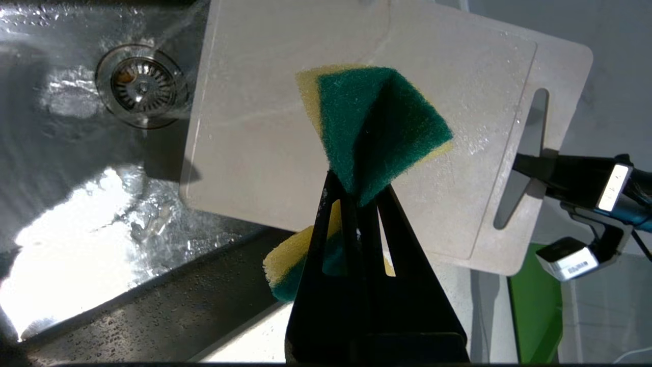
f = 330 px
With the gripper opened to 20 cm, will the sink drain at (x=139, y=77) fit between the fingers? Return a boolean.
true
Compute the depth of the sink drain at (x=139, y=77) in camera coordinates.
473 mm
